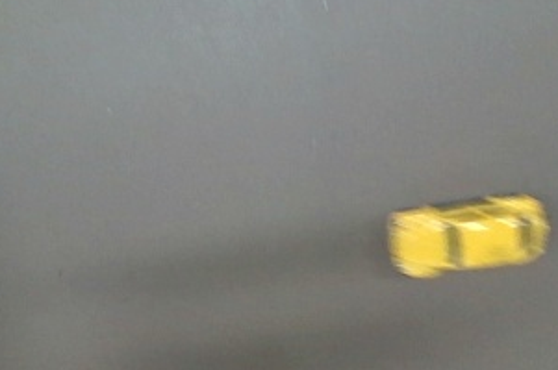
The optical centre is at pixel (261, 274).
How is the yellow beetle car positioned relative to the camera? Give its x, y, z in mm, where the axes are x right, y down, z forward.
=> (157, -29, 477)
